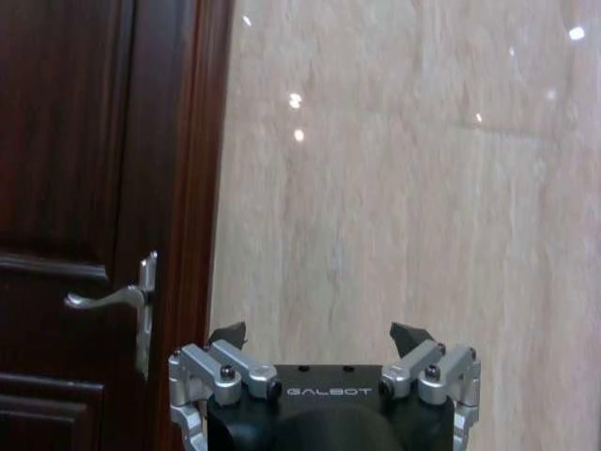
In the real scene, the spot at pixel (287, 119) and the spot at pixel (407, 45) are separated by 16.9 cm, point to point.
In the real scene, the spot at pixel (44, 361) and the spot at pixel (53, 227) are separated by 15.7 cm, point to point.
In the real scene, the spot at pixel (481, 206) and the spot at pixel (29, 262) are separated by 66.5 cm, point to point.
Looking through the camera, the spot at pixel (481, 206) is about 38.5 cm away.
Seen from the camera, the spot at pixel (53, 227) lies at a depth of 48.1 cm.
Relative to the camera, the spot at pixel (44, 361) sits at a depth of 47.6 cm.
